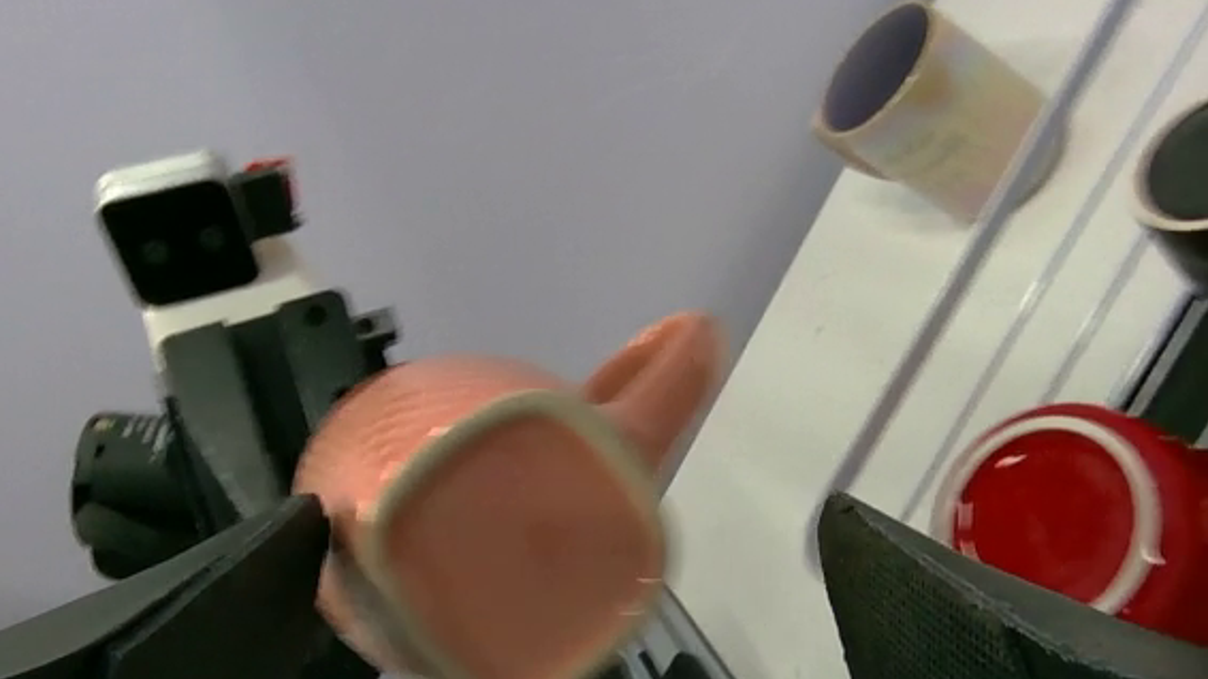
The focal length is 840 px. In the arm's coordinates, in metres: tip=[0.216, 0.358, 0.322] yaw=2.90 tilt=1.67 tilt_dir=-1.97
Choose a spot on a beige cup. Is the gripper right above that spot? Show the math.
Beige cup: at (933, 75)
Where the gripper would land: (568, 498)
Offset right in the picture ≈ 0.063 m
Offset up in the picture ≈ 0.356 m
Picture right, in the arm's axes = (cos(yaw), sin(yaw)) = (cos(2.90), sin(2.90)) = (-0.971, 0.239)
Picture up, in the arm's axes = (-sin(yaw), cos(yaw)) = (-0.239, -0.971)
Move = offset right * picture right + offset up * picture up = 0.063 * (-0.971, 0.239) + 0.356 * (-0.239, -0.971) = (-0.146, -0.331) m
Target = tip + move = (0.216, 0.358) + (-0.146, -0.331) = (0.070, 0.027) m
Distance to move = sqrt((-0.146)^2 + (-0.331)^2) = 0.362 m
Lined up (within 0.02 m)? 0.362 >= 0.02, so no
